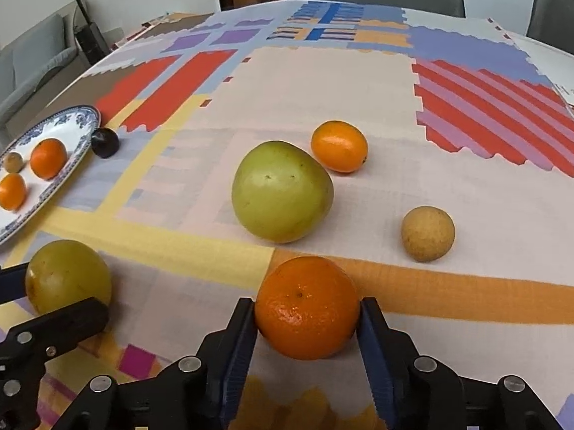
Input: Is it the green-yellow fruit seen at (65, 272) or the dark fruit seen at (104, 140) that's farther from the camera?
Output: The dark fruit.
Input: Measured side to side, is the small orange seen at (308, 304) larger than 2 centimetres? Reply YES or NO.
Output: YES.
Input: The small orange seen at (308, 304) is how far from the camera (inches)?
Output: 3.9 inches.
